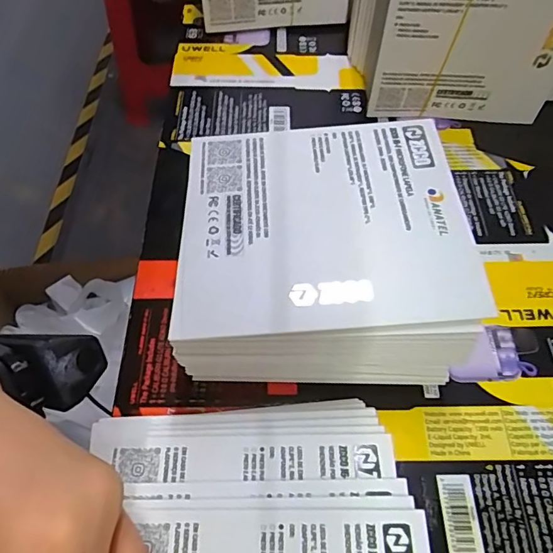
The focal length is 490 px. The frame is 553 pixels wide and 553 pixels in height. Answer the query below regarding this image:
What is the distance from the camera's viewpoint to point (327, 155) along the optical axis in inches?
9.27

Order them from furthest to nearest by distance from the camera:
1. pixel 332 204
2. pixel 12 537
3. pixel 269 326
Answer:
pixel 332 204
pixel 269 326
pixel 12 537

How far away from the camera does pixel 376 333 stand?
0.189 metres

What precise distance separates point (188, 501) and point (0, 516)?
0.075 m

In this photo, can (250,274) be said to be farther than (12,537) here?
Yes

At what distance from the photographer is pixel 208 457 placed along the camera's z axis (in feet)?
0.659

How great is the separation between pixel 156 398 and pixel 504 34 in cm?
27.3

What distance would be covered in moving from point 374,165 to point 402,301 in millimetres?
74

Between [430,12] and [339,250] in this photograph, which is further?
[430,12]

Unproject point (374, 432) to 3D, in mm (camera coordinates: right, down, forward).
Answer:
(41, 65, 206)

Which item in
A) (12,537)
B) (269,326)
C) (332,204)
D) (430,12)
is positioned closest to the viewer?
(12,537)

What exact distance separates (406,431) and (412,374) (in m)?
0.026

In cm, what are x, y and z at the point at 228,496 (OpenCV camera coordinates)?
(-1.9, 8.5, 19.1)

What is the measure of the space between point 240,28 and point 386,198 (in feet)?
0.812

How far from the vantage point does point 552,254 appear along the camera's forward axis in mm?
274

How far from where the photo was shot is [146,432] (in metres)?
0.209

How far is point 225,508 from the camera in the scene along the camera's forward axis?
0.188 m

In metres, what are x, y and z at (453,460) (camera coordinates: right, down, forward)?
(0.078, 0.081, 0.216)

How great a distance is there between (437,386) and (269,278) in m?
0.100

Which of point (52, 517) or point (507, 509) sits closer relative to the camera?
point (52, 517)

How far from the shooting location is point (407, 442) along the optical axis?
8.69 inches

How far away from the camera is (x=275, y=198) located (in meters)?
0.223

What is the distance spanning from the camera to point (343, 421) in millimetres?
211
